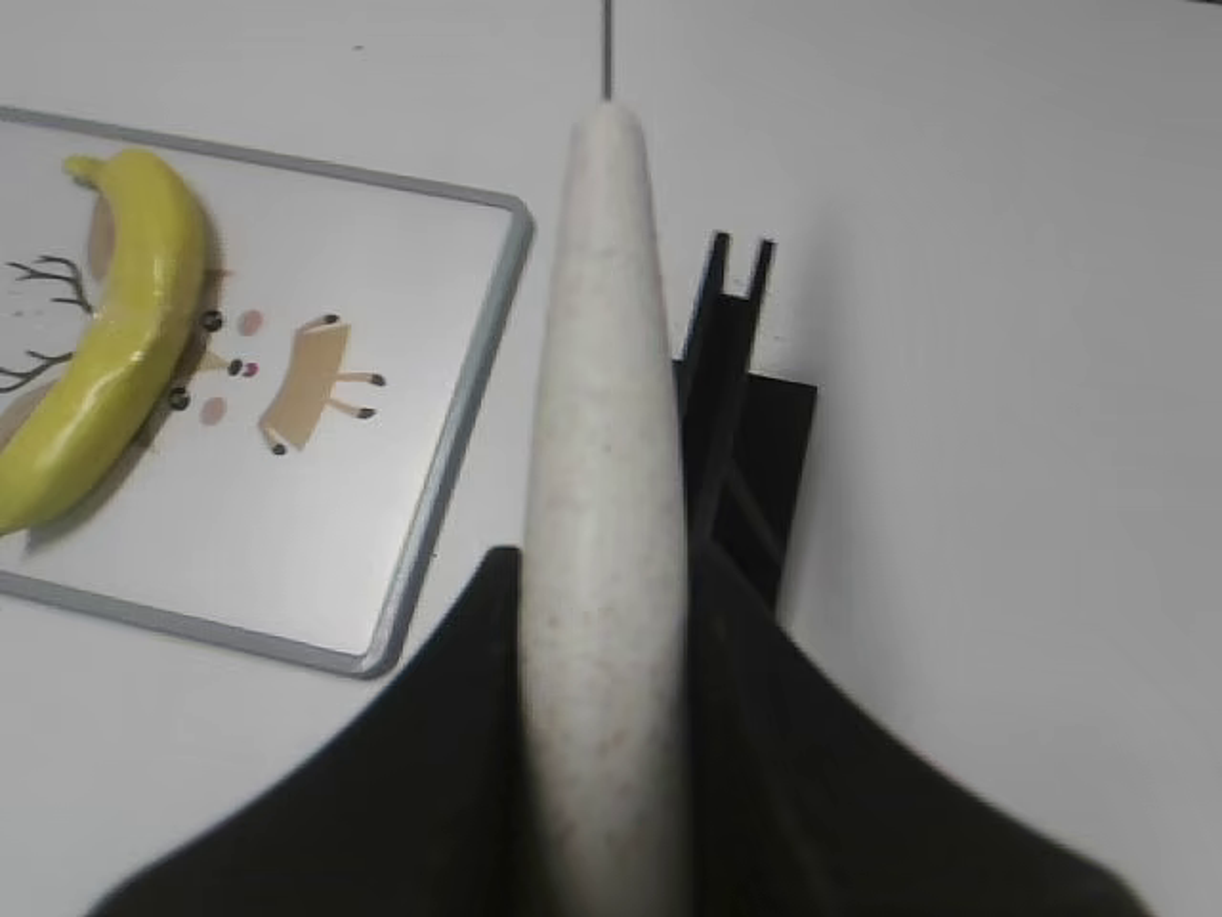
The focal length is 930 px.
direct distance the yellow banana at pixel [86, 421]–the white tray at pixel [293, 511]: 9 centimetres
